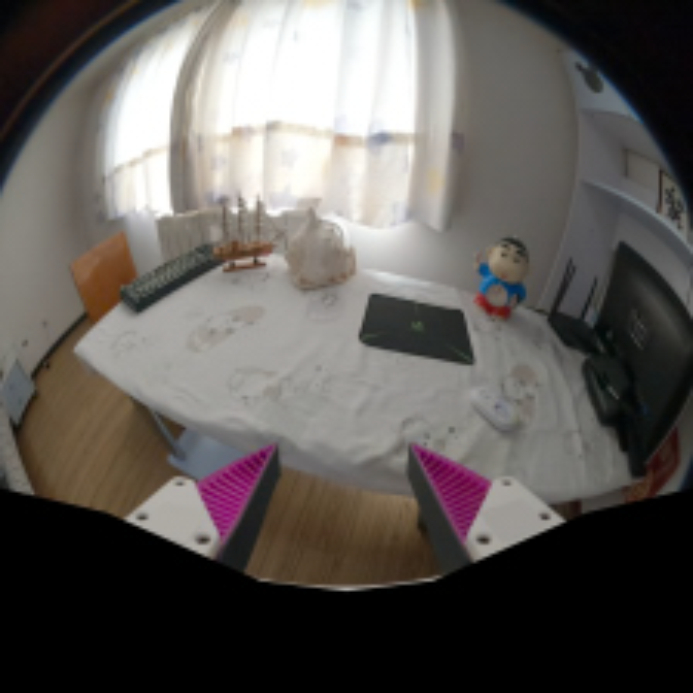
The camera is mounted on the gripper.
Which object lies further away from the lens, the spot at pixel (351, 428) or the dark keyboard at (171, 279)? The dark keyboard at (171, 279)
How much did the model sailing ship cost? I can't tell the ship's price from a photo.
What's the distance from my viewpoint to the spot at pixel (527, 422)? 0.411 meters
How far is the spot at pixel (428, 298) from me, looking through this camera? 0.707 meters
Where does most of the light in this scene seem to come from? It comes mostly from the bright curtained window at the back.
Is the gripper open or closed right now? The gripper is open, with a wide gap between its two fingers.
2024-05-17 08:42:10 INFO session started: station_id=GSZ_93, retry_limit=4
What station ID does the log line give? GSZ_93
